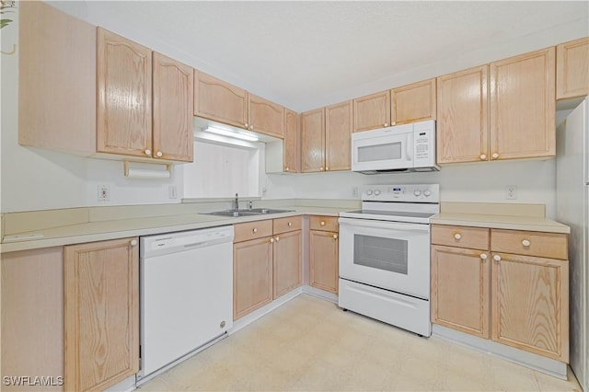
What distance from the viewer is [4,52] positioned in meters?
1.18

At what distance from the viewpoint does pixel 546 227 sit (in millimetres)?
1517

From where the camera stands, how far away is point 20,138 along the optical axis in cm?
125

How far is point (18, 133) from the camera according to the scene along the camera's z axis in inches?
49.0

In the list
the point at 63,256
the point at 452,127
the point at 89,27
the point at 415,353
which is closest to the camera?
the point at 63,256

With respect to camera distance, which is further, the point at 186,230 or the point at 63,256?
the point at 186,230

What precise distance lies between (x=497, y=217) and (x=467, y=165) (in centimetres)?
55

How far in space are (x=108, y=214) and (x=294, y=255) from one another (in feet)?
5.51

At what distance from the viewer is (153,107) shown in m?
1.73

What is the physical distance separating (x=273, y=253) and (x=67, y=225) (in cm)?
153

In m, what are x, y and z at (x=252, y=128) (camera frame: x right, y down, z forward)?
(-0.43, -0.69, 2.46)

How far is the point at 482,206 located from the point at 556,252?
71 cm

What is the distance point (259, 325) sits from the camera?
2119mm

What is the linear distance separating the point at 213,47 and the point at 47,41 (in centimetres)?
118

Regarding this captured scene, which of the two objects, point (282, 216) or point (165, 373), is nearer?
point (165, 373)

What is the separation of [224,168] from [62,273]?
5.51 feet

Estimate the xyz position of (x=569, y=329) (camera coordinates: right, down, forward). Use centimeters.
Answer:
(179, 87, 157)

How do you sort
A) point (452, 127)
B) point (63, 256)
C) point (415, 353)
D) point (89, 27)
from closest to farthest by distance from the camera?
point (63, 256), point (89, 27), point (415, 353), point (452, 127)

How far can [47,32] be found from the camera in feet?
4.19

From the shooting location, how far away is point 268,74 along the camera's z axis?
2689 mm

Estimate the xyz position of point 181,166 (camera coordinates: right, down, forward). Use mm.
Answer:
(-1034, -274, 2209)

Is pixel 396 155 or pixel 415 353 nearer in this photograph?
pixel 415 353

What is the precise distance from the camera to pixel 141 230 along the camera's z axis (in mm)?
1417
